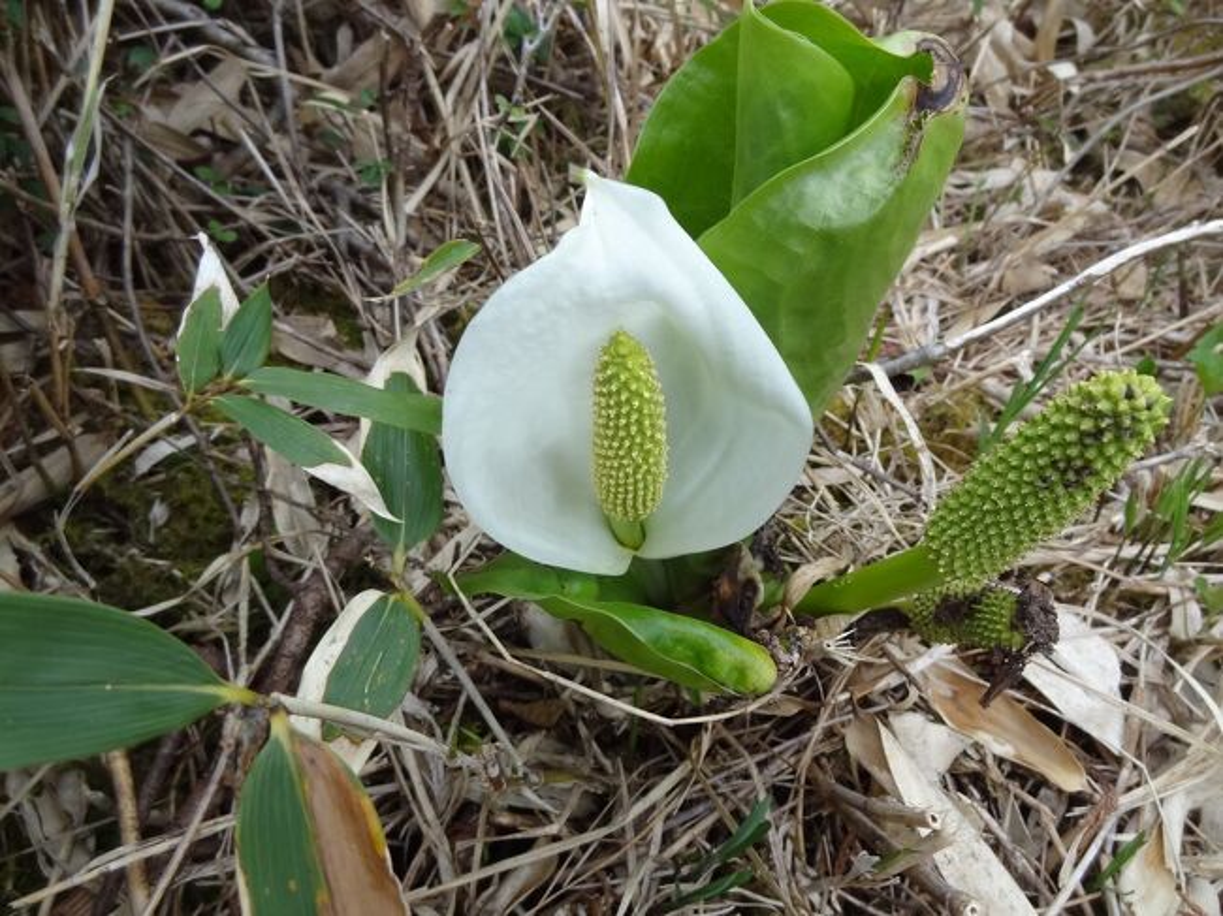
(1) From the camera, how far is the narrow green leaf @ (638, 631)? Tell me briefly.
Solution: 40.7 cm.
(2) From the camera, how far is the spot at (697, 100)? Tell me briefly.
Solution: 44.4 cm.
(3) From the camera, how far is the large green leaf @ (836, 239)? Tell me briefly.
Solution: 40.1 cm.
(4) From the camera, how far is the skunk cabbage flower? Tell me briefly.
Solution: 39.1 cm.
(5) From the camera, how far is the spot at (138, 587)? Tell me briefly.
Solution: 52.3 cm.
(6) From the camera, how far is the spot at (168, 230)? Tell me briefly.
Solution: 59.8 cm.
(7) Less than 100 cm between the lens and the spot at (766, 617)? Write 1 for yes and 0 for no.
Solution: 1
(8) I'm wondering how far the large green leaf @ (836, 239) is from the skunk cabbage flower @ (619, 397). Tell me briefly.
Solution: Estimated: 7.3 cm.
